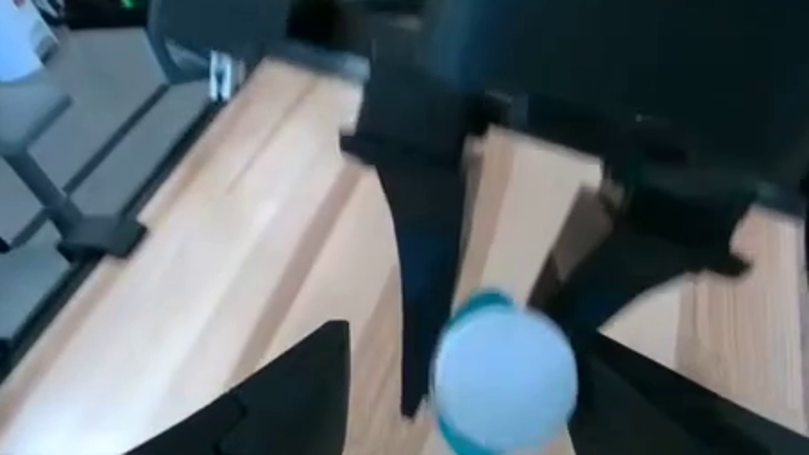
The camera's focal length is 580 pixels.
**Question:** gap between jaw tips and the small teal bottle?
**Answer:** ~0.02 m

